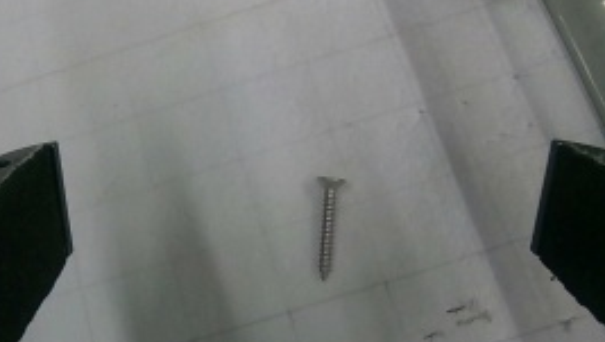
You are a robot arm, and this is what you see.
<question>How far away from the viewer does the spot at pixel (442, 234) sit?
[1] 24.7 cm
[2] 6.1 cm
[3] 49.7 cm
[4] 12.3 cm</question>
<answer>4</answer>
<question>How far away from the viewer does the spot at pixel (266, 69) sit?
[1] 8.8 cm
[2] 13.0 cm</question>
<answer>2</answer>
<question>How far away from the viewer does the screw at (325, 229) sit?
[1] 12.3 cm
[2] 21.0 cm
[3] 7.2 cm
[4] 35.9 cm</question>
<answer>1</answer>
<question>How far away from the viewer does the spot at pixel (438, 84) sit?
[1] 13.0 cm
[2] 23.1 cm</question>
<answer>1</answer>
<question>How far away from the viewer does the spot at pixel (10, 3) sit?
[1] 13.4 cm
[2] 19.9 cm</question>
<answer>1</answer>
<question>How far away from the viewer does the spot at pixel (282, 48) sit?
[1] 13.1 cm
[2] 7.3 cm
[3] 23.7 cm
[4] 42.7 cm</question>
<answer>1</answer>
